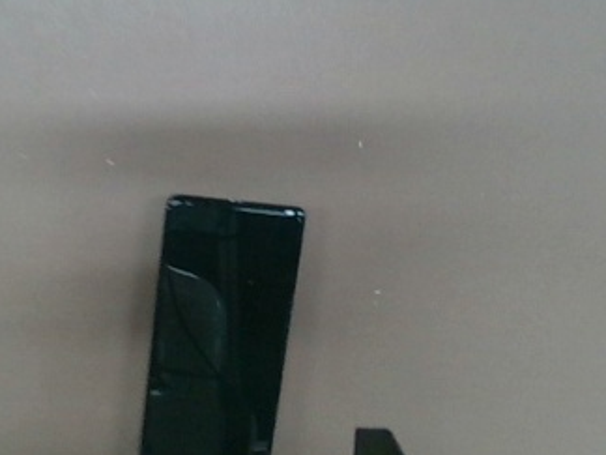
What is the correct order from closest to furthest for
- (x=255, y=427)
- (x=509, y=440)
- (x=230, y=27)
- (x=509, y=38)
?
(x=230, y=27)
(x=509, y=38)
(x=255, y=427)
(x=509, y=440)

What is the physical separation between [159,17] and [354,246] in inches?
6.15

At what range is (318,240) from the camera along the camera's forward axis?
0.391 meters

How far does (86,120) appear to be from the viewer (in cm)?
35.5

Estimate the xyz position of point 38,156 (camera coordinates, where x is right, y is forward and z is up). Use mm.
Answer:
(-135, 355, 36)

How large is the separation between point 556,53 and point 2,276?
0.309 meters

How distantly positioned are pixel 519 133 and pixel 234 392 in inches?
7.98

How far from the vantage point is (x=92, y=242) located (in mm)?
372

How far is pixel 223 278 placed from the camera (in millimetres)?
381

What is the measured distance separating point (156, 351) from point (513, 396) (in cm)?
20.1

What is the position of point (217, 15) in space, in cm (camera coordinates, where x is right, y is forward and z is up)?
(-4.2, 35.1, 10.5)

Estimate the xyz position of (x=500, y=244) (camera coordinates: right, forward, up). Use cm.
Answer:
(10.3, 40.6, -0.8)

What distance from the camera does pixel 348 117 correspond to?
1.231 feet

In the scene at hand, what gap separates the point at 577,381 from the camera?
1.425 ft

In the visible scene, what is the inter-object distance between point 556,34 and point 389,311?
6.55 inches

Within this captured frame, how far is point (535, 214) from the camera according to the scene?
1.327ft

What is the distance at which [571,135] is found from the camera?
0.396 m

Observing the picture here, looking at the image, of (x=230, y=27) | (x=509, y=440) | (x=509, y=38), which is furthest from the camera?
(x=509, y=440)

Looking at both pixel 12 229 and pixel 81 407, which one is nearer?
pixel 12 229

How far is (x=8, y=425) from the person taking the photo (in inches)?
15.40

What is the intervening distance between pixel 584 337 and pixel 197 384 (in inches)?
8.45

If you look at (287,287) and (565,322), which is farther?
(565,322)

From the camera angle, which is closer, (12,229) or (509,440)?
(12,229)
